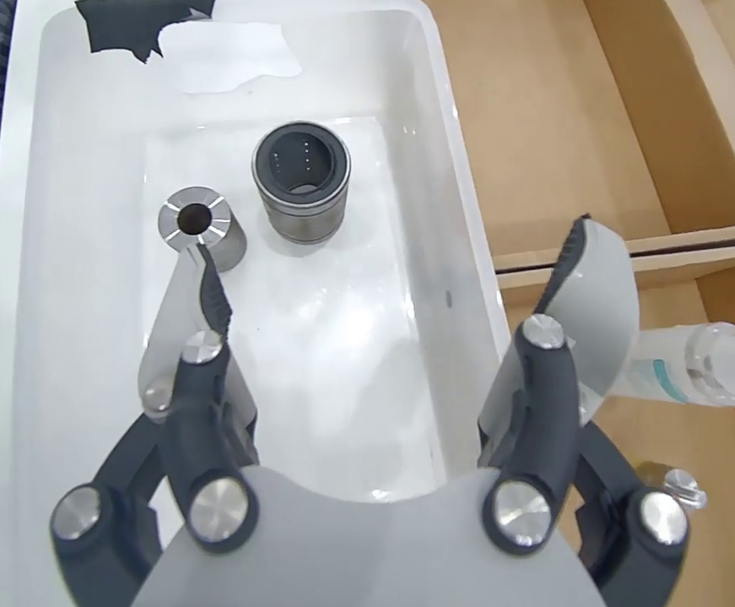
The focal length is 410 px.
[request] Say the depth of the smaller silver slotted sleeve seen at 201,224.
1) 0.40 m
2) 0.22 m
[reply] 2)
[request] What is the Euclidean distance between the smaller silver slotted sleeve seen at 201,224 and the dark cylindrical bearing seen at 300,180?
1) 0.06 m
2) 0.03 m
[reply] 1)
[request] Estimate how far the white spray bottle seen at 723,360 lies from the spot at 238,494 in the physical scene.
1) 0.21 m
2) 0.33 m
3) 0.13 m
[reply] 1)
